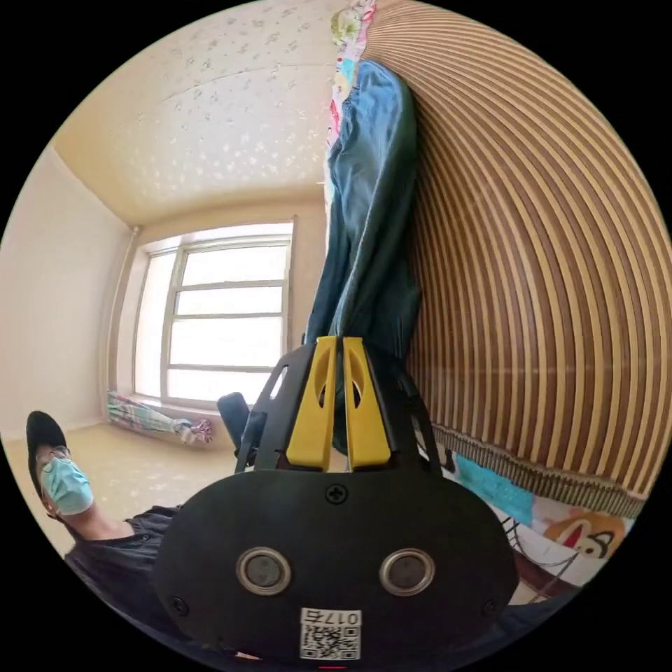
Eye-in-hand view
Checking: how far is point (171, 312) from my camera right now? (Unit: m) 1.73
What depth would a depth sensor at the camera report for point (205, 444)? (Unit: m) 1.44
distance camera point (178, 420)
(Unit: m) 1.35
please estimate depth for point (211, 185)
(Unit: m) 1.32
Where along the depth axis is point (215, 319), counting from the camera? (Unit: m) 1.76
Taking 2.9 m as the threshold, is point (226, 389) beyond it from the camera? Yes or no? No
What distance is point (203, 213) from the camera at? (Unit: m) 1.63
